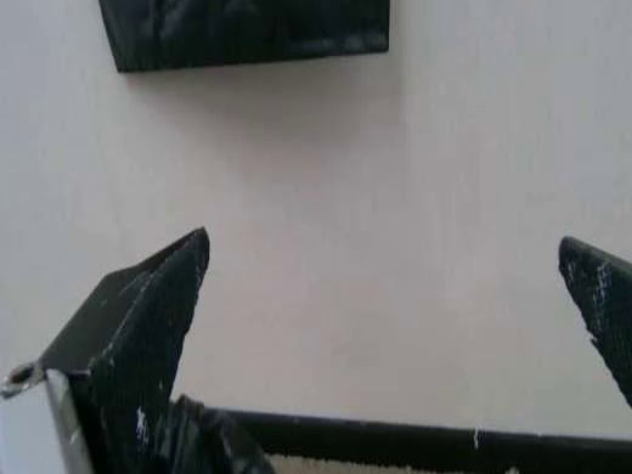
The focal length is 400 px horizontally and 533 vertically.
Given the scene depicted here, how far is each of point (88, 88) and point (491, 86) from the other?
1.400ft

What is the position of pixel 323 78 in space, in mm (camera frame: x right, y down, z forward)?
(8, -120, 396)

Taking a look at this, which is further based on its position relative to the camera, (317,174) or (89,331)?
(317,174)

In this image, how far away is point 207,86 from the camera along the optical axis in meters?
0.423

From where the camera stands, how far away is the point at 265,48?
331 millimetres

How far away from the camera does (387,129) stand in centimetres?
39.5

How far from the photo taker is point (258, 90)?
1.358 ft

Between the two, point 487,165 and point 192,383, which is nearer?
point 487,165

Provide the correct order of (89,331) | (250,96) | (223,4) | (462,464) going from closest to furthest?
(89,331), (223,4), (250,96), (462,464)

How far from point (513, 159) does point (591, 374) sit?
0.215 metres

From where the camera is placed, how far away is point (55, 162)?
490 mm

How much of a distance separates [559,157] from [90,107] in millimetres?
498

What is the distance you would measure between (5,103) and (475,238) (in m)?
0.549

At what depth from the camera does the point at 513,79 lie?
34.7cm

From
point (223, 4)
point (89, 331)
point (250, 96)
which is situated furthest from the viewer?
point (250, 96)

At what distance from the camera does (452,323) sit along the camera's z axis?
0.446 metres

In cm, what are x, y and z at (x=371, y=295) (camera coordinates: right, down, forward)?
(6.4, 5.2, 46.1)

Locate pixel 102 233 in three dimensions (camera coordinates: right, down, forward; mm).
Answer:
(-275, -3, 518)

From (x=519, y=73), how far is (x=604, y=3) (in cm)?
7.4

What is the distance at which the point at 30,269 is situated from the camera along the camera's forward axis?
1.836ft

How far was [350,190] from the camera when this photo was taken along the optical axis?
16.72 inches

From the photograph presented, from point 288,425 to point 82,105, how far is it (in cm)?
39.7

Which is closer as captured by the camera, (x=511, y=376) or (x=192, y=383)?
(x=511, y=376)
